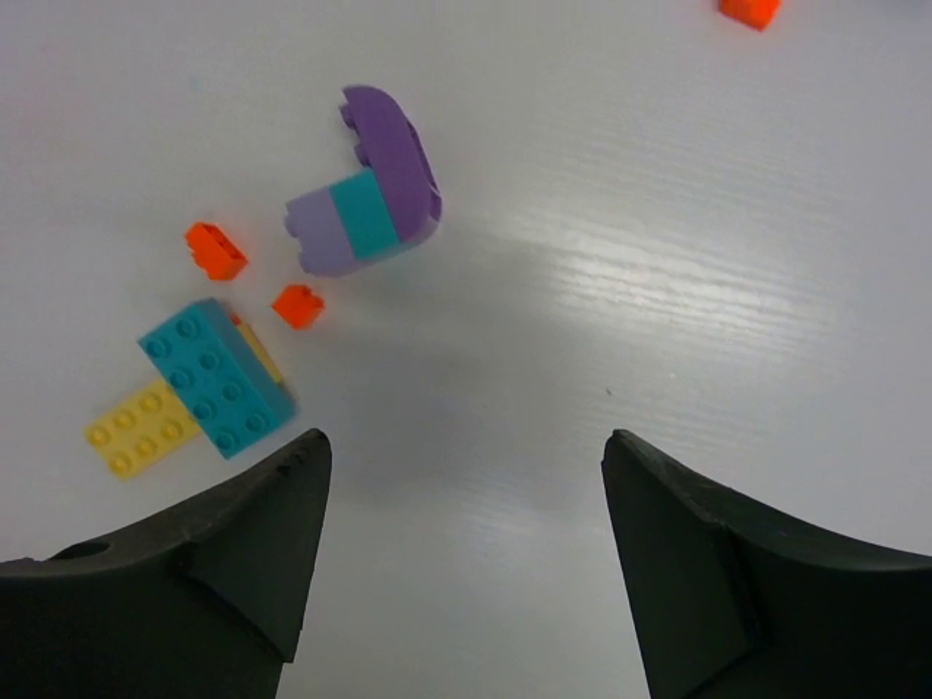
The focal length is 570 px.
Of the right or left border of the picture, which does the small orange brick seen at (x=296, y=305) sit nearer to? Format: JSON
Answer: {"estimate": "left"}
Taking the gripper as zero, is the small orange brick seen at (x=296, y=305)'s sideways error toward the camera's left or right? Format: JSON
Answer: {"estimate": "left"}
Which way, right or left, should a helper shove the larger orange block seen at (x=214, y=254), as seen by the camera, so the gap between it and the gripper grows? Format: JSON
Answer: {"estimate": "left"}
